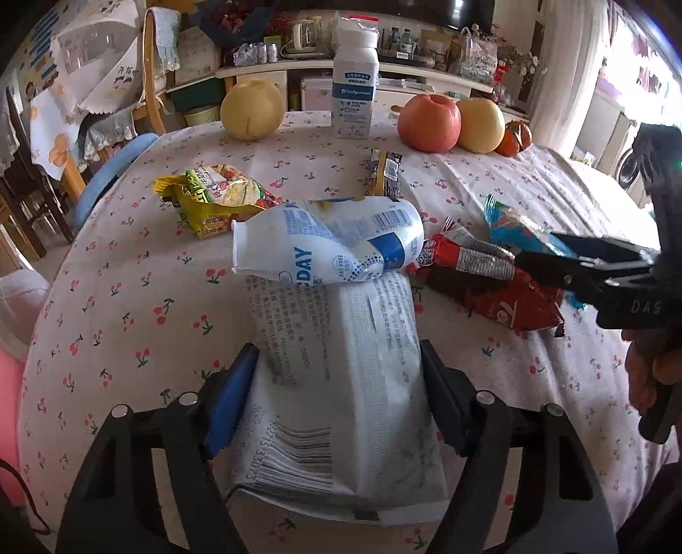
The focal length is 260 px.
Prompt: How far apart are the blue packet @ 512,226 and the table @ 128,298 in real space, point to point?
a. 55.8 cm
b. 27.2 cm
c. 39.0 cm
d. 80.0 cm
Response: b

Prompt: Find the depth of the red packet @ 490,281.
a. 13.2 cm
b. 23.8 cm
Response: a

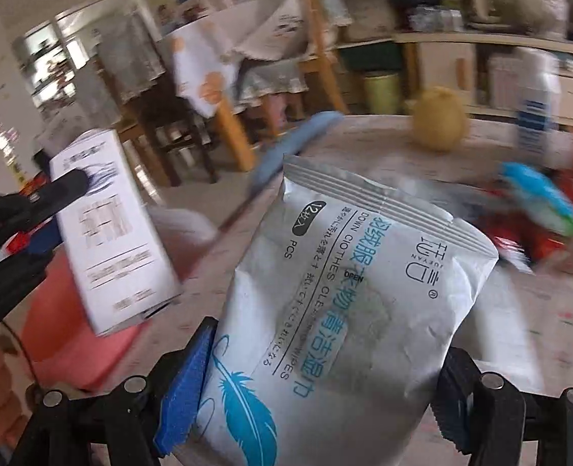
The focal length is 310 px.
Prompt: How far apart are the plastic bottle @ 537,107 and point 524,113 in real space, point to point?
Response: 1.8 cm.

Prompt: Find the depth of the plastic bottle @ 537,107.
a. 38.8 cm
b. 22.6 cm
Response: b

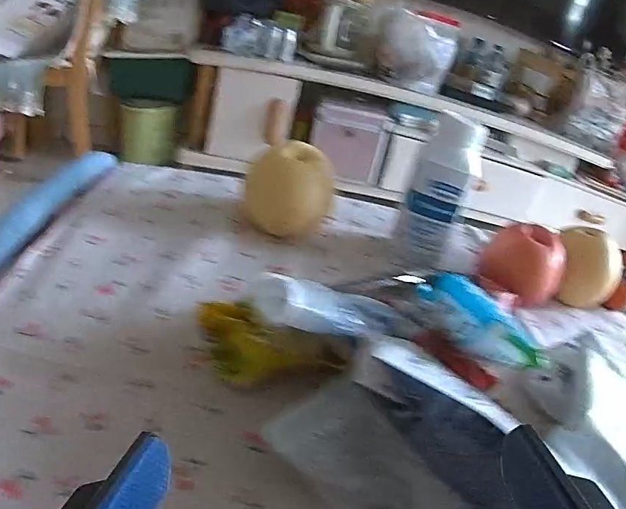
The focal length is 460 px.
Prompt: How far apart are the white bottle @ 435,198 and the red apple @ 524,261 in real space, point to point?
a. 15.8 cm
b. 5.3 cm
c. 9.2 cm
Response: c

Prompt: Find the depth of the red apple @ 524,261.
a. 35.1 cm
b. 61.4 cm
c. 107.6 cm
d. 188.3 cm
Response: a

